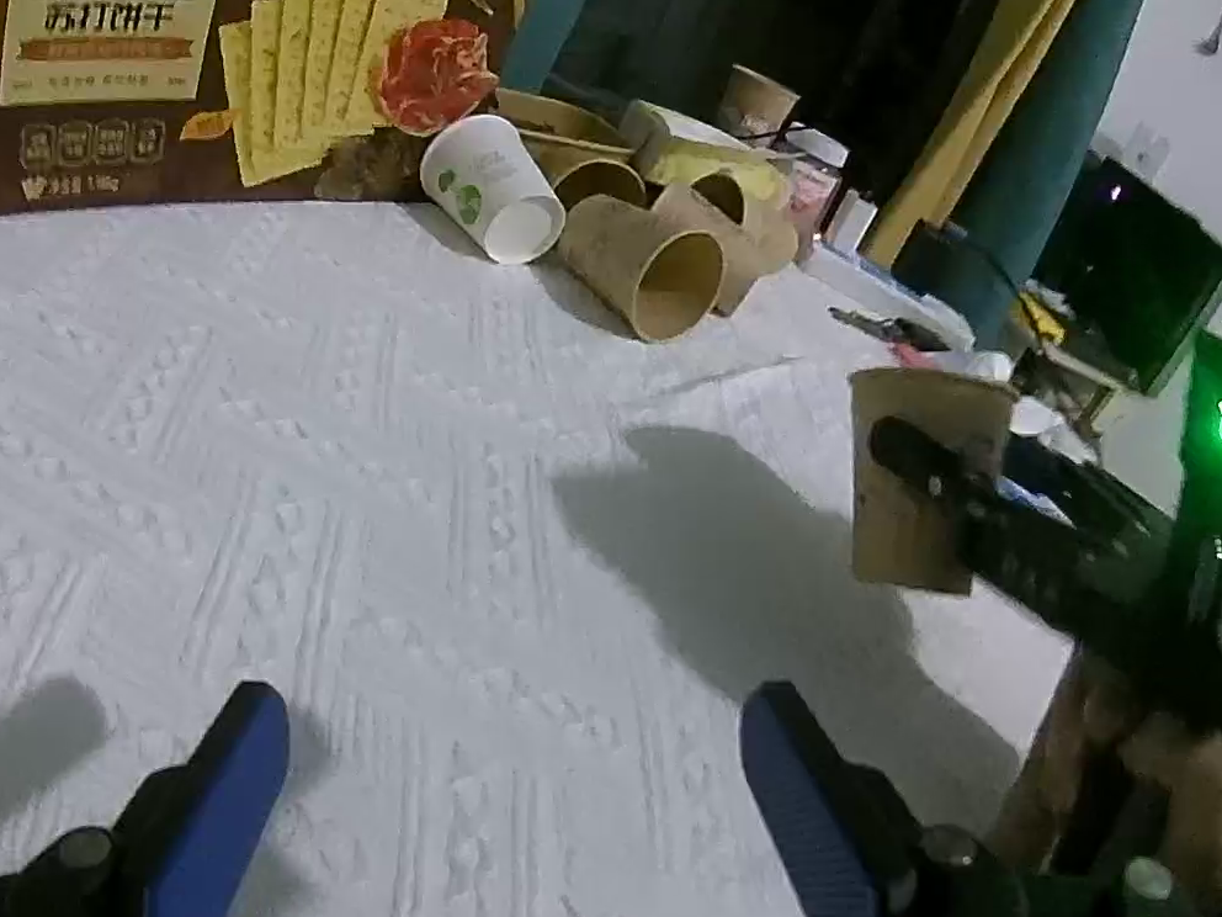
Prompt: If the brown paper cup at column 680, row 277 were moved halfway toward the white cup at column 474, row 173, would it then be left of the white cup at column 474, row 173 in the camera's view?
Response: no

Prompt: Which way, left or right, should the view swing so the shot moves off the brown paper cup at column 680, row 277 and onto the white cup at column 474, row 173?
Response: left

